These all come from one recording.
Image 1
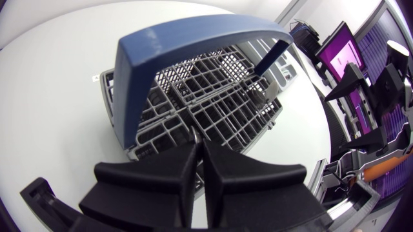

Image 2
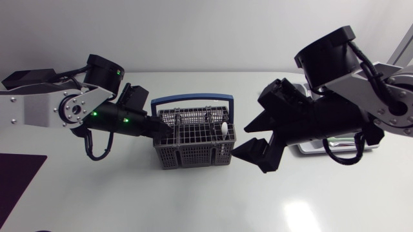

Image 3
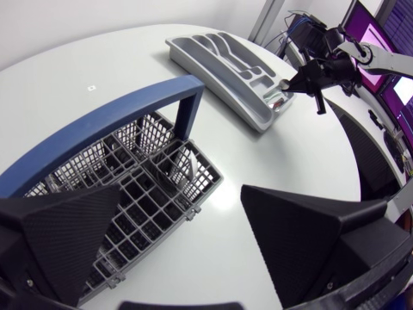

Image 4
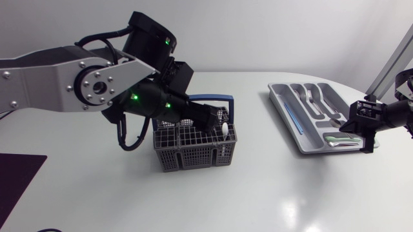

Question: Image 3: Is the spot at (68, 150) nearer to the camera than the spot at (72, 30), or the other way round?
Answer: The spot at (68, 150)

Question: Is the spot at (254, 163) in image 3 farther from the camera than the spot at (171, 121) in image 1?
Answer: Yes

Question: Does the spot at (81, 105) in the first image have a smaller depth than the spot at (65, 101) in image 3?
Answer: Yes

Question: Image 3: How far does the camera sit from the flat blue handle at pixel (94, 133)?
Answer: 0.090 m

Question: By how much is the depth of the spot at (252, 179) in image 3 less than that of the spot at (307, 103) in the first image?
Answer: 0.160 m

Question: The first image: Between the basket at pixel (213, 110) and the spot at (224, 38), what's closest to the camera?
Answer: The spot at (224, 38)

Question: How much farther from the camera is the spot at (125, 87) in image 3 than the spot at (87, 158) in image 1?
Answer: 0.233 m

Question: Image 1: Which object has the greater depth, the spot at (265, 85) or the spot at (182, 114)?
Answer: The spot at (265, 85)

